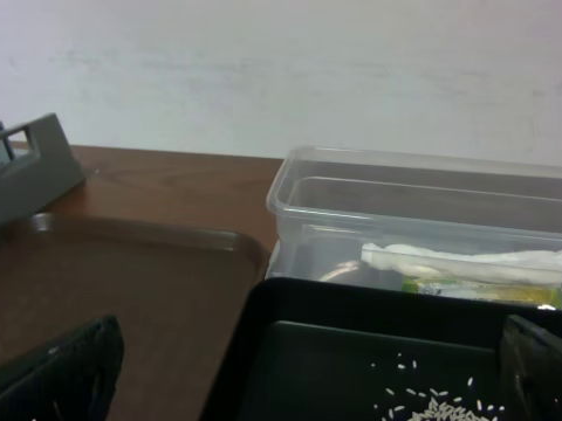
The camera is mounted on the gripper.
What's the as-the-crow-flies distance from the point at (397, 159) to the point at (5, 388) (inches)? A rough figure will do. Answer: approximately 14 inches
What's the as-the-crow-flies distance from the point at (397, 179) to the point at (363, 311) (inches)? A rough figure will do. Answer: approximately 6 inches
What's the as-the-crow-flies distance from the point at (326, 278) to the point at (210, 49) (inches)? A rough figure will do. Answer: approximately 16 inches
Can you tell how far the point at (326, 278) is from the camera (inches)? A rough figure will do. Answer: approximately 14 inches
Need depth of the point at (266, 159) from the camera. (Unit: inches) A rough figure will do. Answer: approximately 25 inches
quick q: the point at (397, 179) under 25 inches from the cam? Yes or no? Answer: yes
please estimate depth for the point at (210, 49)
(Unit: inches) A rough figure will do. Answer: approximately 22 inches
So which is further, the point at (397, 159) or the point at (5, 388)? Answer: the point at (397, 159)
